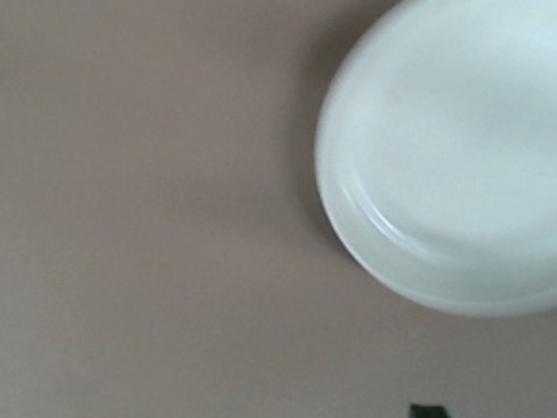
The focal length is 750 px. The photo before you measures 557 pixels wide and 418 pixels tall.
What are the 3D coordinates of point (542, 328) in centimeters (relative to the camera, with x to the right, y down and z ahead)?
(16.4, 7.4, 47.8)

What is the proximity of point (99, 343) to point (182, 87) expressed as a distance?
0.186 metres

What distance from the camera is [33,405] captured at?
1.673ft

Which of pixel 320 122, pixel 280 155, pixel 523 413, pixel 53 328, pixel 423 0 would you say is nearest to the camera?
pixel 423 0

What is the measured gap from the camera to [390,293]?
466 mm

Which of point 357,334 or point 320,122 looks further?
point 357,334

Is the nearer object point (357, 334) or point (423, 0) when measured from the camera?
point (423, 0)

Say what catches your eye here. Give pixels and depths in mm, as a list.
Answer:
- beige plate (509, 137): 412 mm

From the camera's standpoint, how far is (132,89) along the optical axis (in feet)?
1.320

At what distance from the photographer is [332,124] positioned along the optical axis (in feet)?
1.281

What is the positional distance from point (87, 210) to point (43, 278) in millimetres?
58

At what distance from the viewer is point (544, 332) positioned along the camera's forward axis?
480 millimetres

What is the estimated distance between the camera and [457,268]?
0.446 meters

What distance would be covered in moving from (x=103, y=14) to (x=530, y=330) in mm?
321

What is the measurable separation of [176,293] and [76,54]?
0.527 feet

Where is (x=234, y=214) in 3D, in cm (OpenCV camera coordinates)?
(-2.6, 0.3, 44.0)

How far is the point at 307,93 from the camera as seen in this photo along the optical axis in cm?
40.4

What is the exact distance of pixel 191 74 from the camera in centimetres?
39.8
